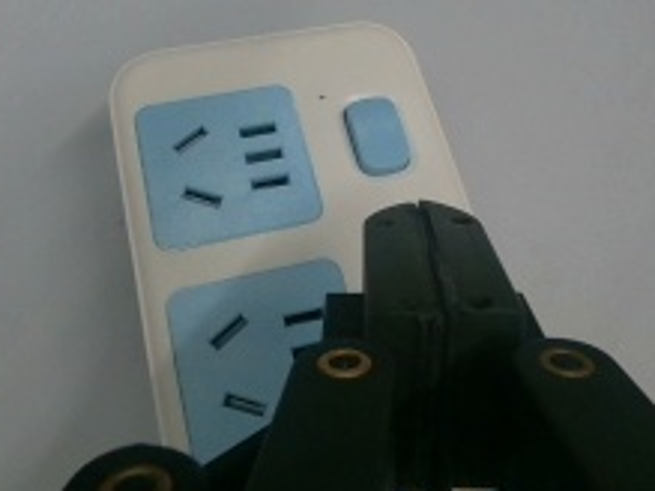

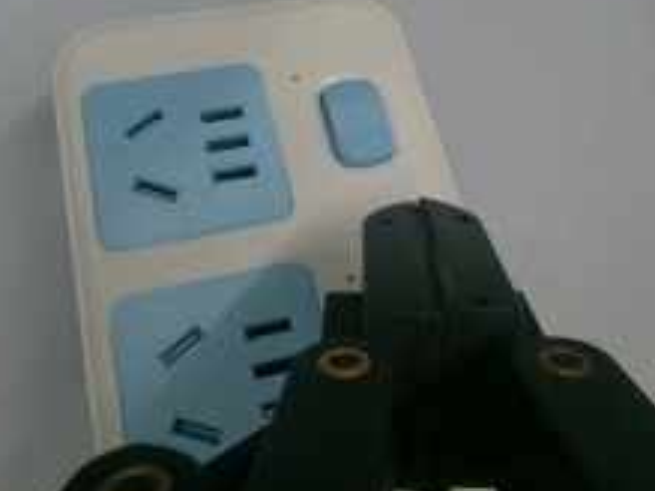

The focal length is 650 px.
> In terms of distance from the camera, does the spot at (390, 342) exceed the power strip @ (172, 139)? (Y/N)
N
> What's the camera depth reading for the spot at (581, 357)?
7.3 centimeters
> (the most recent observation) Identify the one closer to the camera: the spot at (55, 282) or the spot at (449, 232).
the spot at (449, 232)
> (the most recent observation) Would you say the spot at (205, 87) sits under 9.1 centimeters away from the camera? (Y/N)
N
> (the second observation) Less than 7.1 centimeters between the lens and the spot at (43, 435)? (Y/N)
N
